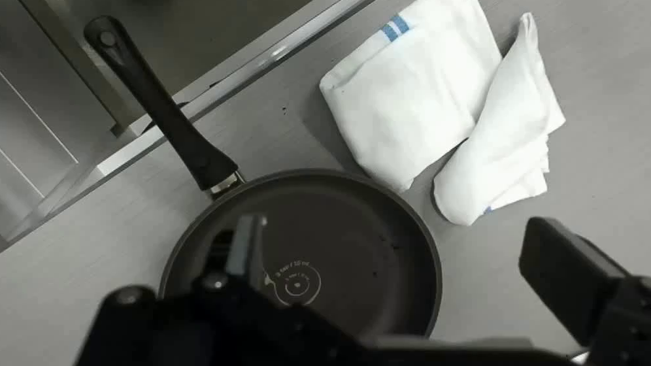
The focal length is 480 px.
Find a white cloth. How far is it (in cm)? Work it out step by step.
Pixel: (405, 89)
Edges: (348, 146), (489, 28)
Span in the image = sqrt((489 - 348)**2 + (146 - 28)**2) = 184 px
Real span ~ 19.7 cm
Depth = focal length * real span / span in the image = 480 * 19.7 / 184 = 51.4 cm
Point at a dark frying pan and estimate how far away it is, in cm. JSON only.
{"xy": [353, 265], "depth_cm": 58.7}
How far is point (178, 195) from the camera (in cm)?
53.9
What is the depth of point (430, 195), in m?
0.584
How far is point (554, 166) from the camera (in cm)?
58.9
